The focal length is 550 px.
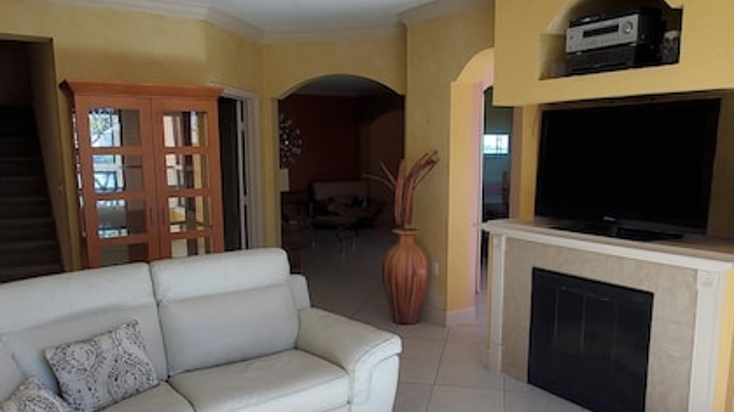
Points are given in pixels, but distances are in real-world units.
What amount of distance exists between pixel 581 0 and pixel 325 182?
7.13 metres

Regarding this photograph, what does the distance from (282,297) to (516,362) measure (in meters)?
1.58

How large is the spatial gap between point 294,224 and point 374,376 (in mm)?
5200

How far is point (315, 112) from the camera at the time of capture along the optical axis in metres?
9.90

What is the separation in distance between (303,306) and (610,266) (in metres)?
1.71

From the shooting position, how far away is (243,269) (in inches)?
119

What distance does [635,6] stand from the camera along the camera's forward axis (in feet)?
10.1

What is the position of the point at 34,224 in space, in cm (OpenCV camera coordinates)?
(-328, 18, 550)

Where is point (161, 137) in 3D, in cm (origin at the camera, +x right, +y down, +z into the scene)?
(-147, -49, 400)

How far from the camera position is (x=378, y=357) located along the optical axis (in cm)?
266

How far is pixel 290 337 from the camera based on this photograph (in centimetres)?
297

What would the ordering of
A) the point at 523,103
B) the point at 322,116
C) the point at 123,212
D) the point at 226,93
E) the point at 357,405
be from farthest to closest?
1. the point at 322,116
2. the point at 226,93
3. the point at 123,212
4. the point at 523,103
5. the point at 357,405

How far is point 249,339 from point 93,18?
289cm

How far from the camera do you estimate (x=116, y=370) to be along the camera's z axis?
236 cm

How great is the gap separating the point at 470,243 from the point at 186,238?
235 cm

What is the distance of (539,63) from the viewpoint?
3.22m

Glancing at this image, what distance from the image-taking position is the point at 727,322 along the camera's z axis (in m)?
2.45

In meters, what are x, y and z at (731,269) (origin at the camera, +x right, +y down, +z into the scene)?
(1.61, 0.28, 2.40)

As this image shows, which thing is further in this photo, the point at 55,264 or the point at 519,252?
the point at 55,264

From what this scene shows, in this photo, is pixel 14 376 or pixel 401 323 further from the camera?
pixel 401 323

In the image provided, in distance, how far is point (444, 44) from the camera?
4374 millimetres

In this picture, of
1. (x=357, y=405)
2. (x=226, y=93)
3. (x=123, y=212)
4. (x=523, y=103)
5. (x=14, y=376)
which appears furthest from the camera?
(x=226, y=93)

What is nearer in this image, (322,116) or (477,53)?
(477,53)
